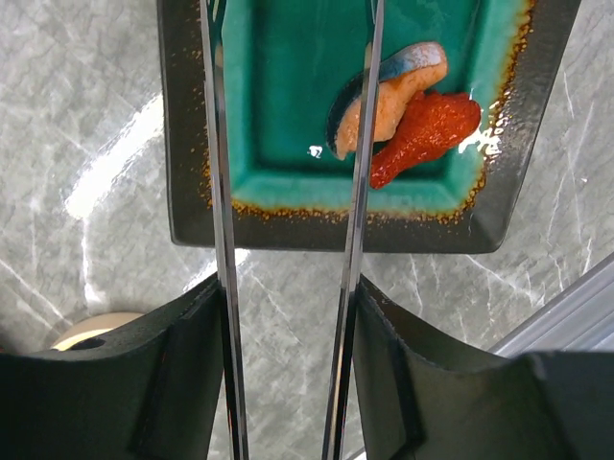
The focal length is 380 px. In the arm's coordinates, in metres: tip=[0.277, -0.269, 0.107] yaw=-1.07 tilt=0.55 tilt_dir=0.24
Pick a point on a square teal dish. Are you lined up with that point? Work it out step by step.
Square teal dish: pixel (293, 52)
Spot straight below the gripper: (276, 216)
Error right in the picture ≈ 0.010 m
Error up in the picture ≈ 0.089 m
Picture right, in the arm's axes = (cos(yaw), sin(yaw)) = (cos(-1.07), sin(-1.07)) = (0.480, -0.877)
Picture up, in the arm's axes = (-sin(yaw), cos(yaw)) = (0.877, 0.480)
Move = error right × picture right + error up × picture up = 0.010 × (0.480, -0.877) + 0.089 × (0.877, 0.480) = (0.083, 0.034) m
New position = tip + move = (0.277, -0.269) + (0.083, 0.034) = (0.360, -0.235) m
Distance to move = √(0.083² + 0.034²) = 0.090 m
Lined up (within 0.02 m)? 0.090 ≥ 0.02, so no
